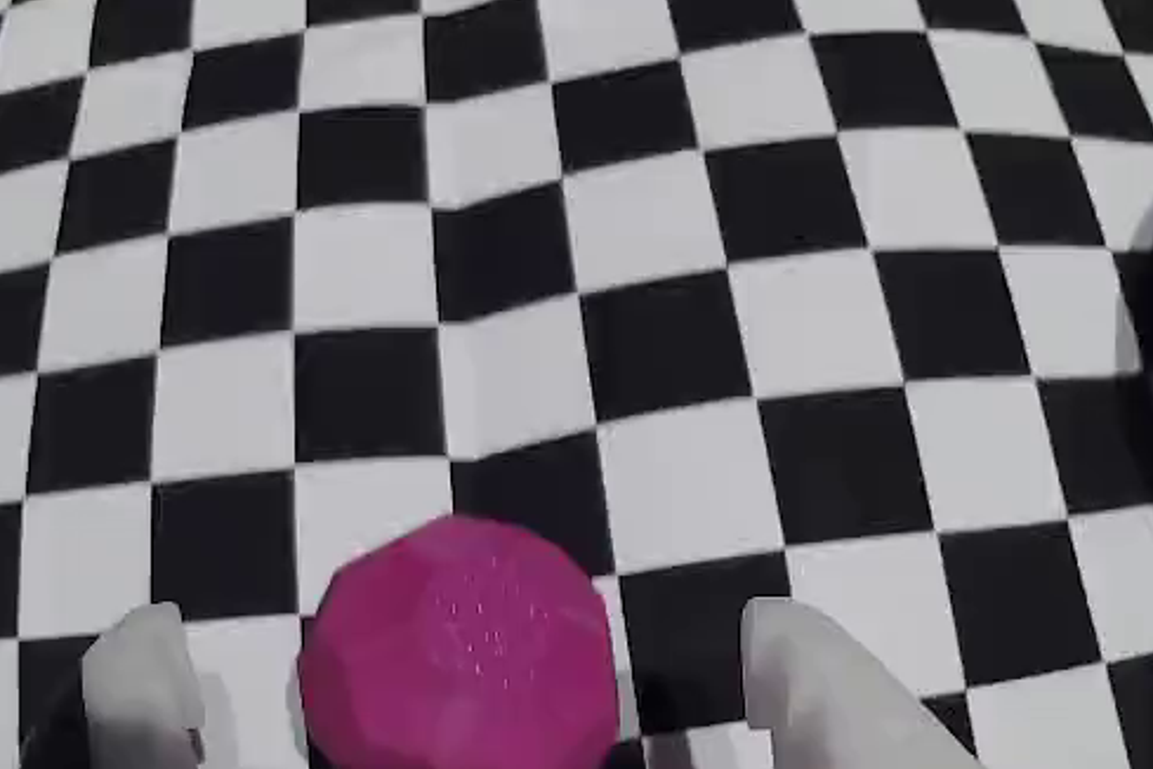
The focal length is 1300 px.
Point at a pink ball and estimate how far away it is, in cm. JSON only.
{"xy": [458, 689], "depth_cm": 11.9}
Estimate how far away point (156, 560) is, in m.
0.156
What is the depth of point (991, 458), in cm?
16.4
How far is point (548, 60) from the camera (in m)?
0.196
